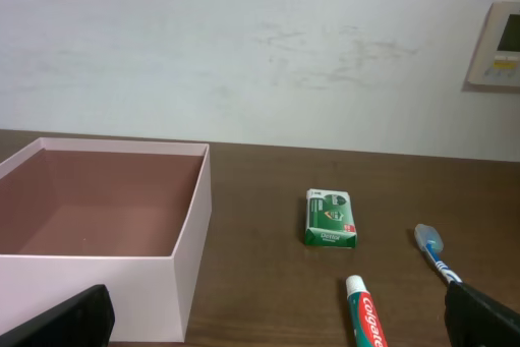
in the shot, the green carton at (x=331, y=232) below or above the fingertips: Above
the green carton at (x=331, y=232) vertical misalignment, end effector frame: Down: 13 centimetres
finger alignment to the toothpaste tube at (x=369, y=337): Right: 8 centimetres, down: 15 centimetres
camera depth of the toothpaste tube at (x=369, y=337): 26 centimetres
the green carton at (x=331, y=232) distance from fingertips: 28 centimetres
